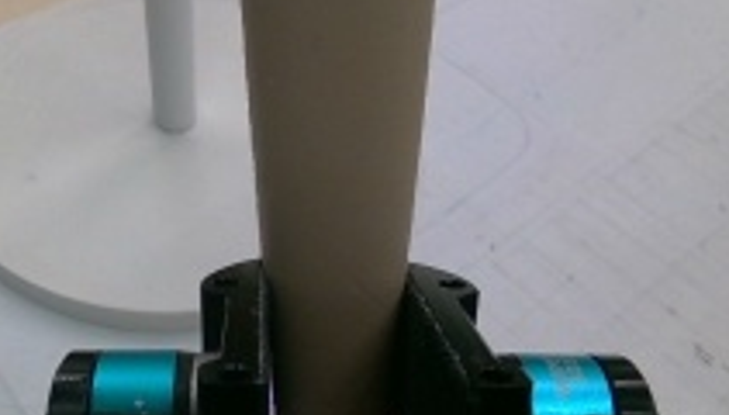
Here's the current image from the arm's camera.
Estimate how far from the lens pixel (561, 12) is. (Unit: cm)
Roughly 44.6 centimetres

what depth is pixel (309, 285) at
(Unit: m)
Roughly 0.089 metres

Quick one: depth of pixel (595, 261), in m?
Roughly 0.328 metres

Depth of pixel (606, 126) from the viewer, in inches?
Roughly 15.2 inches

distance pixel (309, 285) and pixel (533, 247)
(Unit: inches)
Roughly 9.9 inches

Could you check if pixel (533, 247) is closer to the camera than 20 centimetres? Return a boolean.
False

